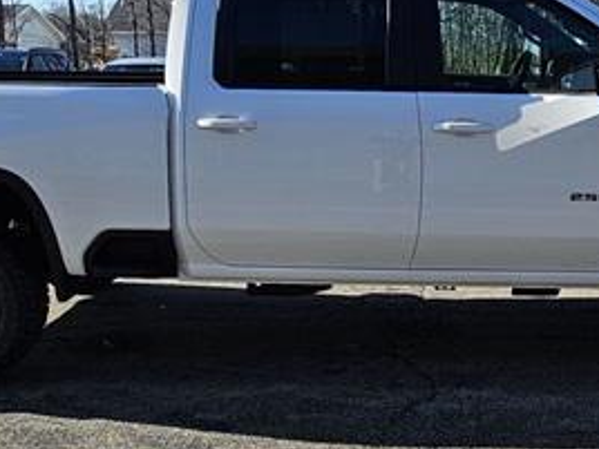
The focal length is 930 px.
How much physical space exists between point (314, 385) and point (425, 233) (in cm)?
102

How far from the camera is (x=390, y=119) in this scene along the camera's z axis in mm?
4324

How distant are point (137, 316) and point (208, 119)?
2.19 metres

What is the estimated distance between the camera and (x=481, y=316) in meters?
6.00

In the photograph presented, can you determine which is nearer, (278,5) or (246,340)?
(278,5)

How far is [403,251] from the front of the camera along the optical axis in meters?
4.50

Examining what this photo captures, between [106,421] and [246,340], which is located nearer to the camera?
[106,421]

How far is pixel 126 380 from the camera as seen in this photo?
4962mm

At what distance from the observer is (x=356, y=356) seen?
5.24 meters

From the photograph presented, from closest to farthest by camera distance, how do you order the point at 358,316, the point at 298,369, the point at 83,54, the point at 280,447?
the point at 280,447 → the point at 298,369 → the point at 358,316 → the point at 83,54

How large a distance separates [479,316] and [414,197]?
1875 millimetres

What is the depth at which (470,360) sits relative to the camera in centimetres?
511

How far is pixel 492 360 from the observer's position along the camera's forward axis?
511 cm

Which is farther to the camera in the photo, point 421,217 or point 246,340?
point 246,340

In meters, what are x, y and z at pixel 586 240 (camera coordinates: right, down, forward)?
(1.38, 0.07, 4.39)

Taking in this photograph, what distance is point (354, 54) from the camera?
446 centimetres

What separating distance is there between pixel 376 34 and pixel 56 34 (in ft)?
209

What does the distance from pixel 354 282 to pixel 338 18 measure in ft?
4.29

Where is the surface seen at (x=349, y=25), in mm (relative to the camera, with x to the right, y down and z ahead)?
(247, -967, 4482)

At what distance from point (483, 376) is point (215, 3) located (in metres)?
2.36

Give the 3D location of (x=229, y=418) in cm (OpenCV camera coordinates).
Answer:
(-33, 91, 441)

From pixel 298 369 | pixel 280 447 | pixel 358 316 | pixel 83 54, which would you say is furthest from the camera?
pixel 83 54

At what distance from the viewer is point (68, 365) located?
206 inches
